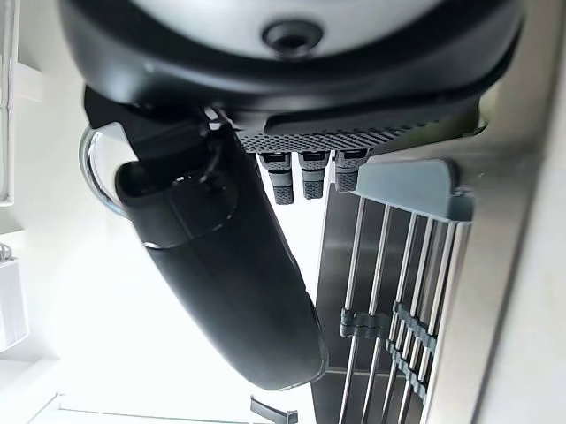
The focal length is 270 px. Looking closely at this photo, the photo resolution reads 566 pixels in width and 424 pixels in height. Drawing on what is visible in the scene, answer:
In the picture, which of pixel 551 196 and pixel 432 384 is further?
pixel 432 384

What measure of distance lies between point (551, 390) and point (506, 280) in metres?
0.025

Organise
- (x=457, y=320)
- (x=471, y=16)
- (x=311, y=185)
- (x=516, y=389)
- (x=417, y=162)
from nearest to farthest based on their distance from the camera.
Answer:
(x=471, y=16), (x=516, y=389), (x=457, y=320), (x=417, y=162), (x=311, y=185)

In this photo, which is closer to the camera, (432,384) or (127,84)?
(127,84)

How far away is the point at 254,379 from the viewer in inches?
3.44

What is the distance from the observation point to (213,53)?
0.144 ft

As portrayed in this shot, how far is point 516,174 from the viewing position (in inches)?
2.72

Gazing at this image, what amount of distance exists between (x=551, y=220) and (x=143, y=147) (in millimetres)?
91

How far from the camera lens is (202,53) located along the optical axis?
4.4 cm

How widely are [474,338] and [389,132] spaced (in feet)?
0.216

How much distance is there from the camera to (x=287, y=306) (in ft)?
0.244

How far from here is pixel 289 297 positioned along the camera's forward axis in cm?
7.4

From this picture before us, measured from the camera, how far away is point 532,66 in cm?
6.6

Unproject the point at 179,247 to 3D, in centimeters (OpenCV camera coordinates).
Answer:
(-2.4, 0.6, 6.2)

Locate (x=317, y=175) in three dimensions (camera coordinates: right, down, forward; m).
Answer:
(0.021, -0.027, 0.157)

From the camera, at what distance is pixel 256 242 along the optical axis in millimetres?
66

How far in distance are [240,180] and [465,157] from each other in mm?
76

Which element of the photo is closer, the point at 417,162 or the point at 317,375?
the point at 317,375

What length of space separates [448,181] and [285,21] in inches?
3.32

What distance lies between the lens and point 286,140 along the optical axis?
0.079 m

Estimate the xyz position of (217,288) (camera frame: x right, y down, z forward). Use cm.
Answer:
(-1.6, 1.7, 6.7)

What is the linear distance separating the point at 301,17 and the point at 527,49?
6.7 centimetres

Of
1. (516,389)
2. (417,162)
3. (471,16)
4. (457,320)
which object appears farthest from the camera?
(417,162)
